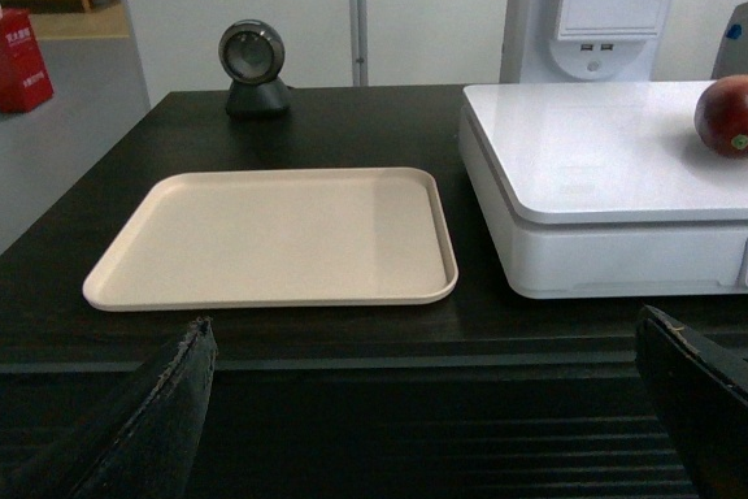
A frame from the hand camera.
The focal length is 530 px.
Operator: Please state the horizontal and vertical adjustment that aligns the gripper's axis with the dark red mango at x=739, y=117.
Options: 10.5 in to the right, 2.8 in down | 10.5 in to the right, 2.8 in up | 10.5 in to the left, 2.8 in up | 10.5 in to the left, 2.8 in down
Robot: 10.5 in to the right, 2.8 in down
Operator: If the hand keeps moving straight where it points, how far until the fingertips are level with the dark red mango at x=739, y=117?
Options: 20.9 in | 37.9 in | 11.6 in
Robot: 11.6 in
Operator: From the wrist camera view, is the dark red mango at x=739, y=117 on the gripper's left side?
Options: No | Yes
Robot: No
